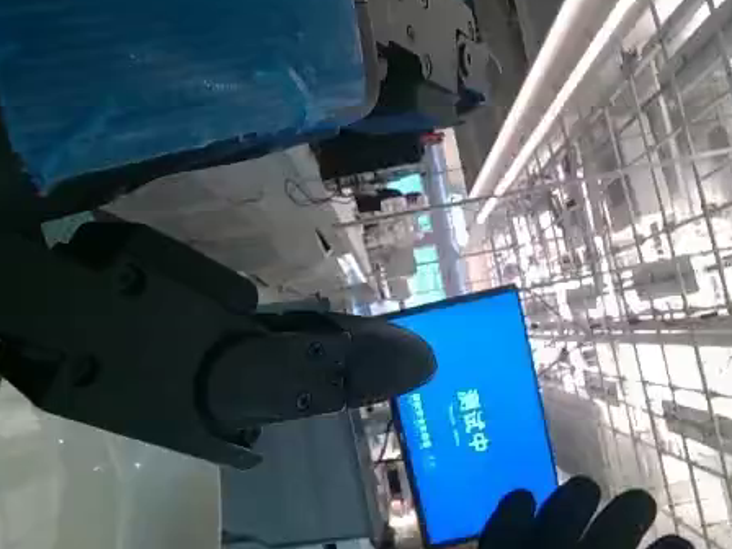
[request] How far away from the viewer does the plate near (26, 526) sit?
[reply] 0.31 m or so.
[request] How long would a straight line from the plate near (26, 526) to point (456, 505) be?
[reply] It's about 1.23 m.
[request] At what distance from the camera does point (456, 505) appear?
[reply] It's roughly 1.42 m from the lens.
[request] what's the real distance point (512, 307) to point (342, 446)
[reply] Around 0.50 m.
[request] What's the distance to point (334, 517) from the camera position?
[reply] 1.16 m.
